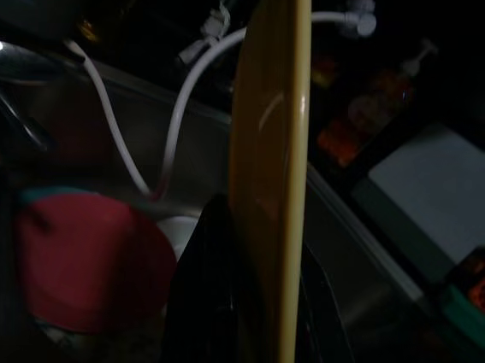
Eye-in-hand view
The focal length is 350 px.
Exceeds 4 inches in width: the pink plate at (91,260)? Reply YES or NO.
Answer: YES
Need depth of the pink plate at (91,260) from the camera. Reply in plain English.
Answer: 16.8 inches, roughly.
